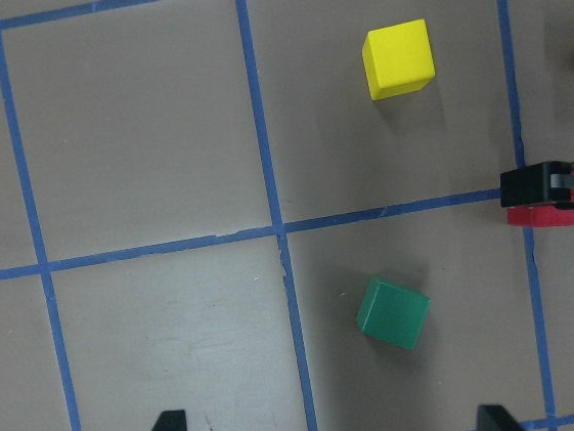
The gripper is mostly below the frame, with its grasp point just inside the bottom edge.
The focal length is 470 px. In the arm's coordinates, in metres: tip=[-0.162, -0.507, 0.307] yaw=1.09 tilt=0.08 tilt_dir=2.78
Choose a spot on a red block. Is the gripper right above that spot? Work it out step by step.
Red block: pixel (519, 215)
Going straight down, the gripper lands at: (309, 293)
Offset right in the picture: about 0.194 m
Offset up in the picture: about 0.073 m
Picture right, in the arm's axes = (cos(yaw), sin(yaw)) = (cos(1.09), sin(1.09)) = (0.462, 0.887)
Picture up, in the arm's axes = (-sin(yaw), cos(yaw)) = (-0.887, 0.462)
Move = offset right * picture right + offset up * picture up = 0.194 * (0.462, 0.887) + 0.073 * (-0.887, 0.462) = (0.025, 0.206) m
Goal = tip + move = (-0.162, -0.507) + (0.025, 0.206) = (-0.137, -0.301) m
Distance to move = sqrt(0.025^2 + 0.206^2) = 0.208 m
Lined up (within 0.02 m)? 0.208 >= 0.02, so no
